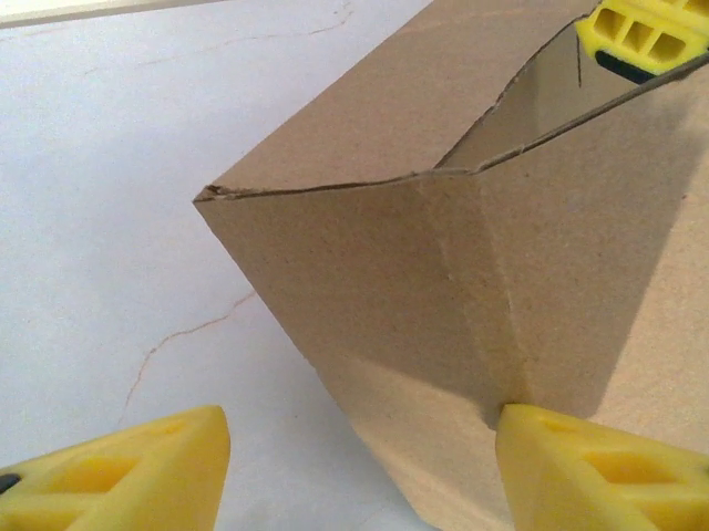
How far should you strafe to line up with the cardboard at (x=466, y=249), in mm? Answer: 17 mm to the right
